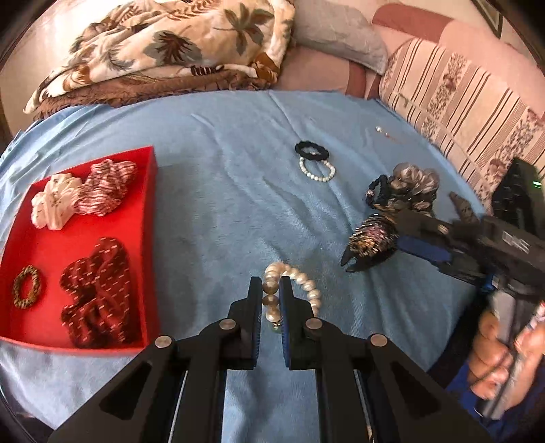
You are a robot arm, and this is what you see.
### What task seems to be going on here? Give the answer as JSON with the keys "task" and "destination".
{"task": "sorting hair ties and scrunchies", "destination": "red box"}

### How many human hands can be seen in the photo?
One human hand can be seen, at the right edge.

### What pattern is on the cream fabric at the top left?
Brown leaves or flowers

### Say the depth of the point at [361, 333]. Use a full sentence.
Measured from the camera, the point at [361, 333] is 16.0 centimetres away.

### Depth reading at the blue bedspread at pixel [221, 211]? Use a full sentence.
The camera's distance to the blue bedspread at pixel [221, 211] comes out to 22.2 centimetres.

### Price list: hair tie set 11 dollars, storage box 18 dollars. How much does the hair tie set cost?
The hair tie set costs 11 dollars.

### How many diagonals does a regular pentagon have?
A regular pentagon has five diagonals.

